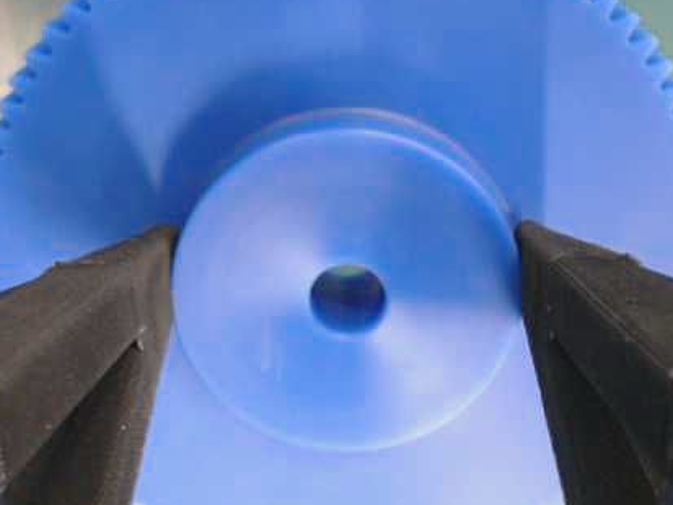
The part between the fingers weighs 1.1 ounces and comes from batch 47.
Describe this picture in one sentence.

Two dark gripper fingers are on either side of the round raised hub of a blue gear, which has a hole in its middle.

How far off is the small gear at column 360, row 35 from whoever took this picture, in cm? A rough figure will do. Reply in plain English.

The estimated depth of the small gear at column 360, row 35 from the camera is 17 cm.

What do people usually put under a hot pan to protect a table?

A trivet.

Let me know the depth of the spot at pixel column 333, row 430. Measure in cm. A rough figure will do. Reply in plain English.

From the lens, the spot at pixel column 333, row 430 is about 17 cm away.

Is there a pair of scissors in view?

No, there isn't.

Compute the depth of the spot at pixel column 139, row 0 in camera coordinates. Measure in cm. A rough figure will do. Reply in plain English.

From the viewpoint of this photo, the spot at pixel column 139, row 0 is 16 cm away.

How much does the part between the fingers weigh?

It weighs 1.1 ounces.

